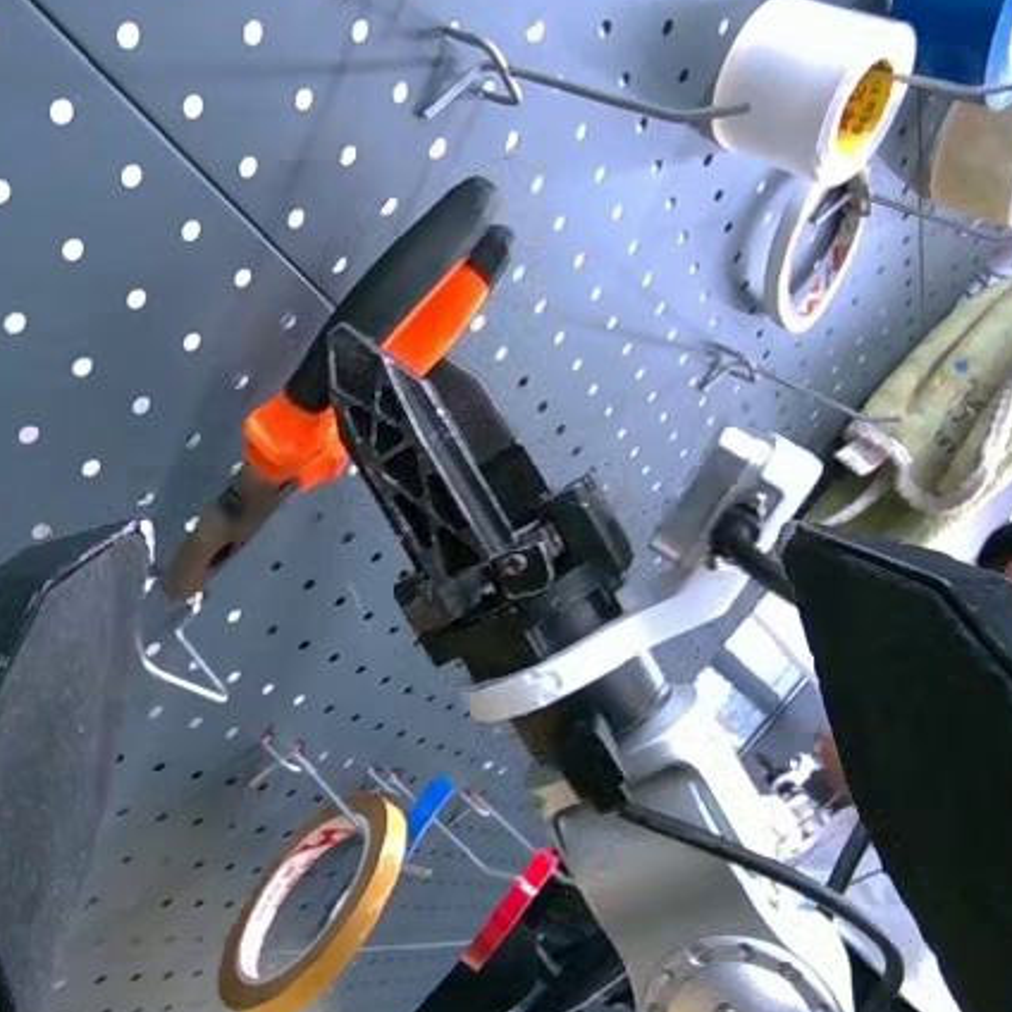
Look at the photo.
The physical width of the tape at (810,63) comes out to 7 cm.
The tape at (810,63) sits 33 cm from the camera.
